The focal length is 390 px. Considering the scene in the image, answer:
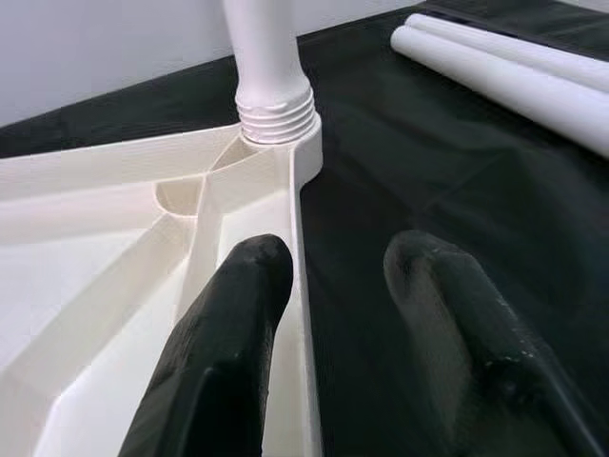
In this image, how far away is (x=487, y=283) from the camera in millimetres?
71

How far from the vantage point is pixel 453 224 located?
211mm

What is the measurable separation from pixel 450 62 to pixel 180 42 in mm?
256

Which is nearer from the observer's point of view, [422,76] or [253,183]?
[253,183]

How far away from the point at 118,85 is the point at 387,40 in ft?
0.915

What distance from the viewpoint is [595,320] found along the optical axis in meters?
0.163

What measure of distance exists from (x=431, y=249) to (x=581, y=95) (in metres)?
0.235

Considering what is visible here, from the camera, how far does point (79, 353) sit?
17.4cm

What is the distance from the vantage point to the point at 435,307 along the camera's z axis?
0.236 feet

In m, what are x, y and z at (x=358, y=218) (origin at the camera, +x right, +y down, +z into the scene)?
(0.027, -0.007, 0.224)

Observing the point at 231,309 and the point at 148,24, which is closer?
the point at 231,309

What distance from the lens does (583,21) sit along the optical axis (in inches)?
14.89

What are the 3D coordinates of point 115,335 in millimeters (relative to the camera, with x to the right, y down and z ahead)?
(-95, 51, 188)

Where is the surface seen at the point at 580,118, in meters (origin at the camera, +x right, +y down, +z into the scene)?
(0.168, -0.070, 0.240)

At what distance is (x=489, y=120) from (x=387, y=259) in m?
0.229

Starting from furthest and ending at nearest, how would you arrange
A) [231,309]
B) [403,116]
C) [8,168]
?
1. [403,116]
2. [8,168]
3. [231,309]

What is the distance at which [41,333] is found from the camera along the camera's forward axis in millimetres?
162

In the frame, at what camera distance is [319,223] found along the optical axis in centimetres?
22.4

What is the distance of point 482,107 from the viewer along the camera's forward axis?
29.2cm

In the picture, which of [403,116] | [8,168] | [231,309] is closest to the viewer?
[231,309]

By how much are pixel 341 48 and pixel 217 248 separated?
0.297m

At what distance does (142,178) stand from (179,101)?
5.74 inches
